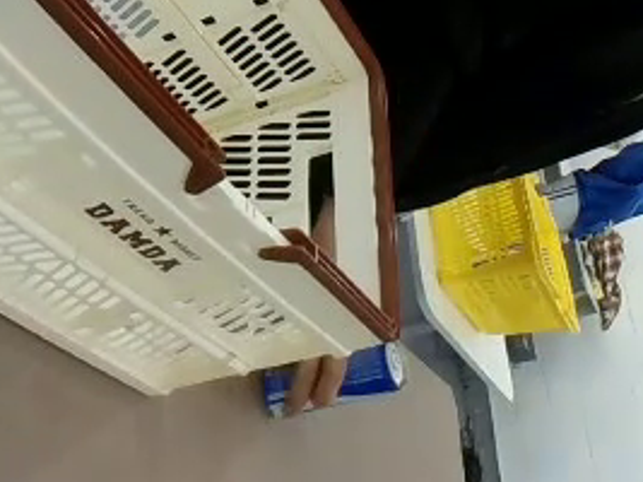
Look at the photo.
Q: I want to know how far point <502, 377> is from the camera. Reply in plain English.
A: The depth is 183 centimetres.
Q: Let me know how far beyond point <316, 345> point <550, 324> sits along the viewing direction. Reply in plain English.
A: Point <550, 324> is 108 centimetres farther back.
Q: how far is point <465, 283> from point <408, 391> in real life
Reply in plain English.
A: 37 centimetres or so.
